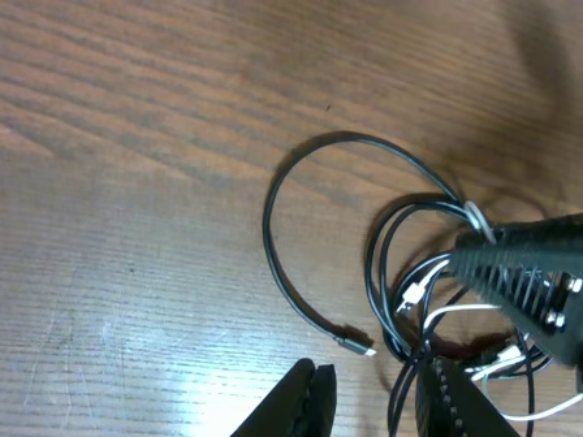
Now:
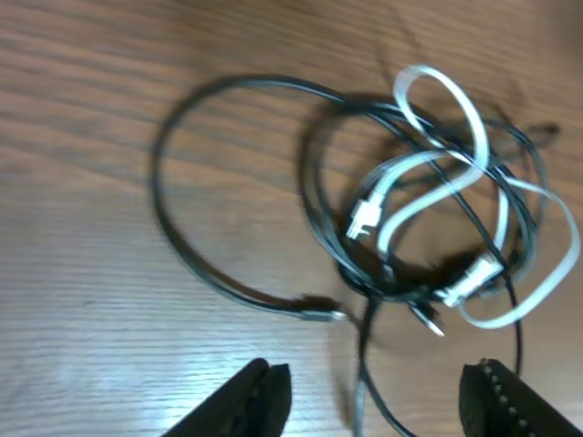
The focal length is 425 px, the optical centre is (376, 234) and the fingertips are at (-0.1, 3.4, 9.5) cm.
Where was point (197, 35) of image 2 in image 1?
[250, 46]
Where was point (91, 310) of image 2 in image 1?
[132, 277]
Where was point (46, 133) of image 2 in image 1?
[114, 121]
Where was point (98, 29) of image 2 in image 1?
[168, 37]
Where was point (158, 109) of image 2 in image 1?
[210, 109]
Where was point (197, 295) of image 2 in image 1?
[224, 274]
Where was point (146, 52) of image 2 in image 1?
[206, 60]
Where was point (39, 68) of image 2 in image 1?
[116, 67]
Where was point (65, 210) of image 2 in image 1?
[122, 187]
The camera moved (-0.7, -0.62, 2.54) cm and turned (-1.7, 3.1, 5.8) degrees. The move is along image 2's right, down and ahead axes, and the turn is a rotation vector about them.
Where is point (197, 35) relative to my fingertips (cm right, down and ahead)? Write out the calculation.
In image 1: (250, 46)
Lens distortion: small
Corrected for the turn = (250, 46) rotated by (1.7, -3.1, -5.8) degrees = (203, 42)
Shift in y = 42 - 35 = 7 px, too small to triangulate
Depth ≈ 22.6 cm
Right of the camera ≈ -9.7 cm
Down from the camera ≈ -10.7 cm
From the fingertips = (right, down, depth) - fingertips = (-9.7, -10.7, 22.6) - (-0.1, 3.4, 9.5) = (-9.6, -14.1, 13.1) cm
If I closed now, would that point be between the fingertips? no
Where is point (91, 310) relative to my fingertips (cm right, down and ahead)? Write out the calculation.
In image 1: (132, 277)
Lens distortion: small
Corrected for the turn = (132, 277) rotated by (1.7, -3.1, -5.8) degrees = (107, 292)
Shift in y = 292 - 310 = -18 px
Pixels from centre = 292 - 234 = 58 px
Depth = (focal length · move down - pixels from centre · move ahead) / shift = (425 · (-0.62) - 58 · 2.54) / (-18) = (-263.5 - 147.32) / (-18) = -410.82 / (-18) = 22.8 cm
Right of the camera ≈ -15.5 cm
Down from the camera ≈ 4.1 cm
From the fingertips = (right, down, depth) - fingertips = (-15.5, 4.1, 22.8) - (-0.1, 3.4, 9.5) = (-15.4, 0.7, 13.3) cm
If I closed now, would that point be between the fingertips? no
